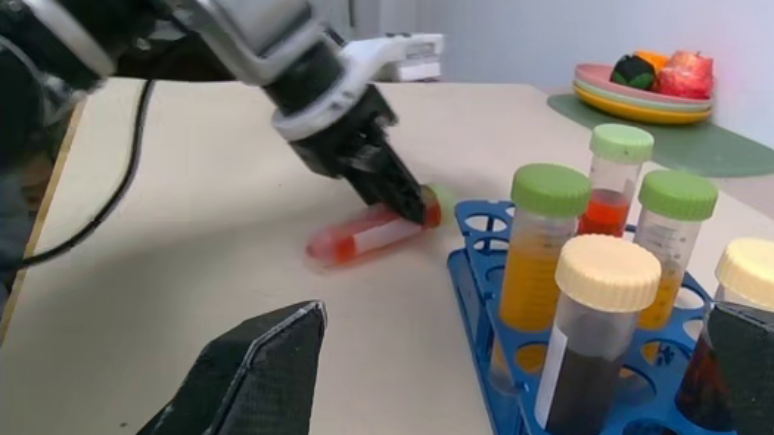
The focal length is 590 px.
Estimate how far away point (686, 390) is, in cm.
23.8
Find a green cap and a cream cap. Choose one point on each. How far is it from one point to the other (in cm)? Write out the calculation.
Green cap: at (675, 195), depth ~ 25.7 cm
Cream cap: at (608, 273), depth ~ 18.5 cm
Offset across the image ~ 6.0 cm
Depth offset = 25.7 - 18.5 = 7.2 cm
Distance = sqrt(offset across the image**2 + depth offset**2) = sqrt(6.0**2 + 7.2**2) = 9.4 cm
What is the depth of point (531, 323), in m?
0.28
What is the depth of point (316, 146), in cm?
34.8
